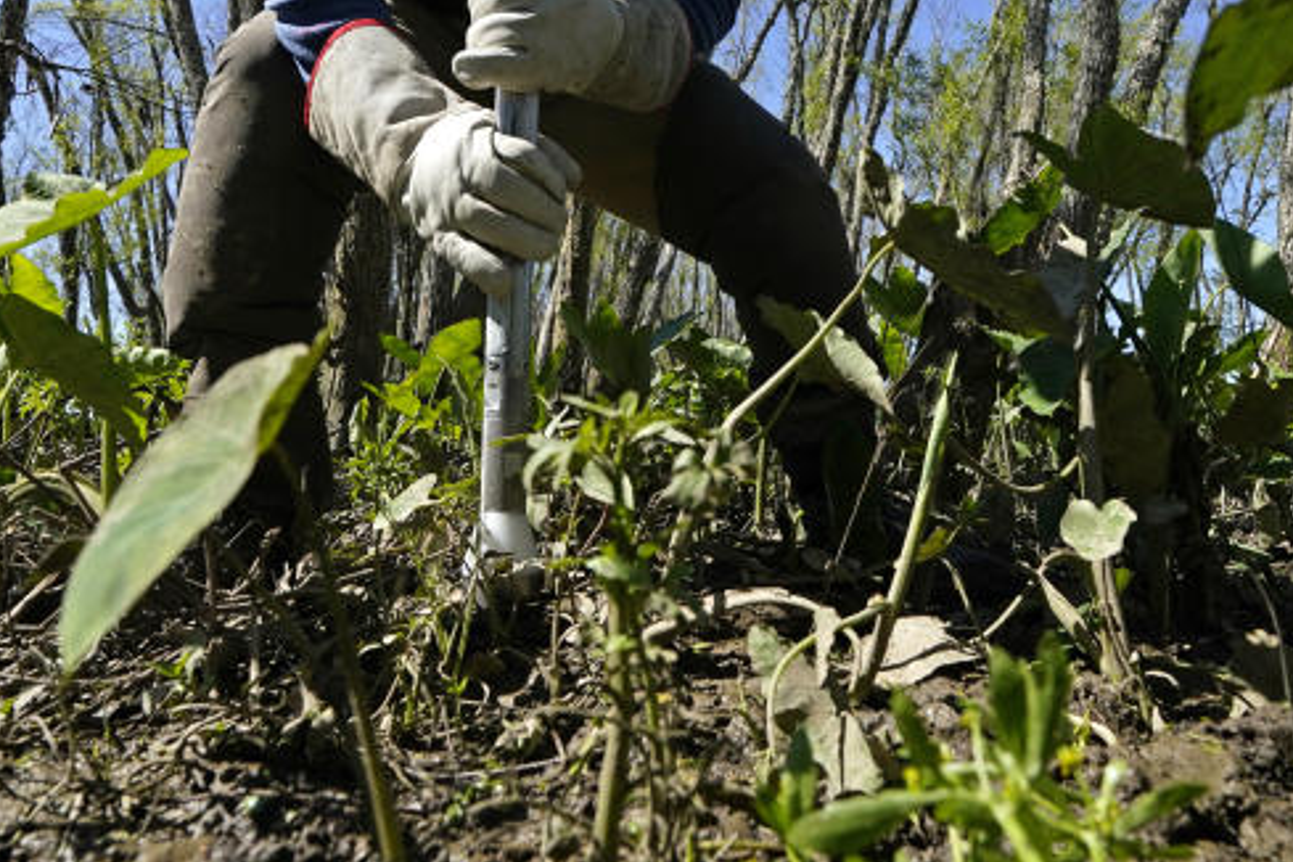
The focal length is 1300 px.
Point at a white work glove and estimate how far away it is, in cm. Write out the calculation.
Pixel: (440, 159)
Opposite edges: (318, 59), (553, 255)
Span in the image = √((553 - 318)² + (255 - 59)²) = 306 px
True span ≈ 29.2 cm
Depth = focal length × true span / span in the image = 1300 × 29.2 / 306 = 124.1 cm
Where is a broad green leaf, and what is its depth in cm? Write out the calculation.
Pixel: (181, 490)
Opposite edges: (62, 665), (321, 331)
Span in the image = √((321 - 62)² + (665 - 331)²) = 423 px
True span ≈ 18.0 cm
Depth = focal length × true span / span in the image = 1300 × 18.0 / 423 = 55.3 cm
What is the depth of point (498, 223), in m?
1.216
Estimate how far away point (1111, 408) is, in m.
0.956
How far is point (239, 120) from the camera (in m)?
1.334
